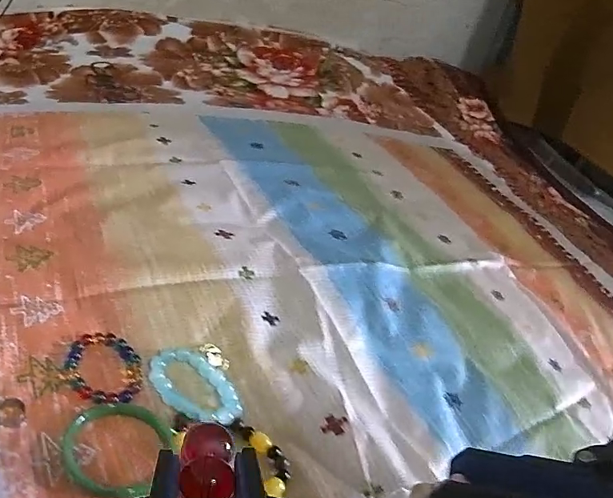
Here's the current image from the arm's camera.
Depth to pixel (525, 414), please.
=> 42.9cm.
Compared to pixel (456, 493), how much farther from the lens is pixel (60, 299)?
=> 22.5cm.
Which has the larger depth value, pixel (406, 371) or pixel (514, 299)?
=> Pixel (514, 299).
